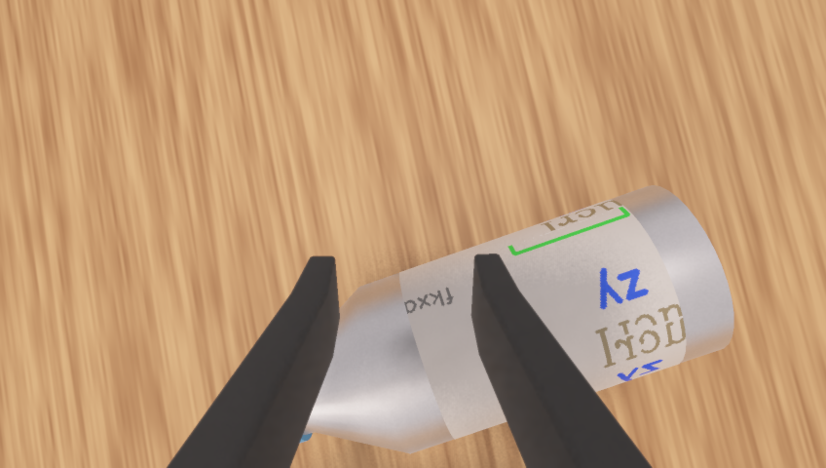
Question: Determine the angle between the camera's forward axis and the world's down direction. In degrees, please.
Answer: 6

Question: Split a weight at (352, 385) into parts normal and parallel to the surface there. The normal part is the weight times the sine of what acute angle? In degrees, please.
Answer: 61

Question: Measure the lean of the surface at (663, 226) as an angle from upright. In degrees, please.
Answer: 57

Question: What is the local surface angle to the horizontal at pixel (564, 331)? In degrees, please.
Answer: 6

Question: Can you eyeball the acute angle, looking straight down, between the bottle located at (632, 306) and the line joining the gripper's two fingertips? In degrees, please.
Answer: 18

